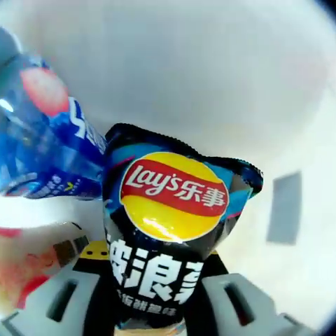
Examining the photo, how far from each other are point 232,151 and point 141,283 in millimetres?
116

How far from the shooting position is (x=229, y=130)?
113mm

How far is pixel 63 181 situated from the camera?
0.205 ft

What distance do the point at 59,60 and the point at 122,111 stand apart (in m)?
0.110

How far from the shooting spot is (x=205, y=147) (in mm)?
122

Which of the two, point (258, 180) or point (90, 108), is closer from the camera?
point (258, 180)

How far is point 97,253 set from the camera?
2.81 inches

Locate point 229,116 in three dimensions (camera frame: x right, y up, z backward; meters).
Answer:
(0.052, 0.043, -0.110)

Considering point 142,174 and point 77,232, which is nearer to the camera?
point 142,174

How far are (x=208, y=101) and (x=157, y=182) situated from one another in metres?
0.084

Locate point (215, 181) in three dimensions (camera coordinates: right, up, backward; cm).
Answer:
(2.4, -0.6, -7.2)

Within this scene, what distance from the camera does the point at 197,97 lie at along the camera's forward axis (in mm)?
110

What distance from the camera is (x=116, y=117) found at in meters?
0.125

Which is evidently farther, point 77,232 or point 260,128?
point 77,232

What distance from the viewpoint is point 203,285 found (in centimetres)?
4.9

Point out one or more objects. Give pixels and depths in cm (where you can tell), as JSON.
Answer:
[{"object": "blue bottle", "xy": [27, 133]}, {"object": "white basket", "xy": [216, 77]}, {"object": "black chip bag", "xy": [168, 231], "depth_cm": 5.3}]

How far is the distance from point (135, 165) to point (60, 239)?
4.17 inches

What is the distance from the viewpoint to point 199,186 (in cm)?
6.7
